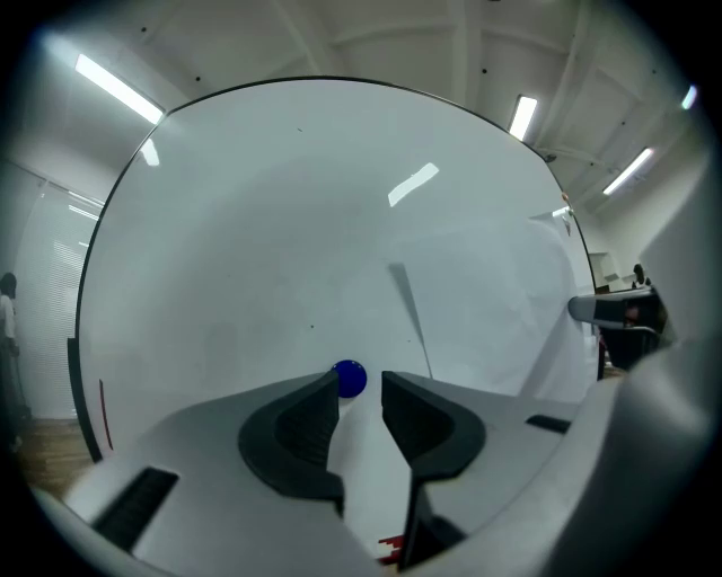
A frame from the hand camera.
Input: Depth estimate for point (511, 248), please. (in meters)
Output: 0.191 m
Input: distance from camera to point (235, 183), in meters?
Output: 0.179 m
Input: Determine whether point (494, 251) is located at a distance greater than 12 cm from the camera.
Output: yes
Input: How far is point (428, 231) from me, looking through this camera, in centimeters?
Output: 18.4 cm
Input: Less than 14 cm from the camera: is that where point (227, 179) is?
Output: no
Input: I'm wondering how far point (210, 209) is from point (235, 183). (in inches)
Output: 1.9 in
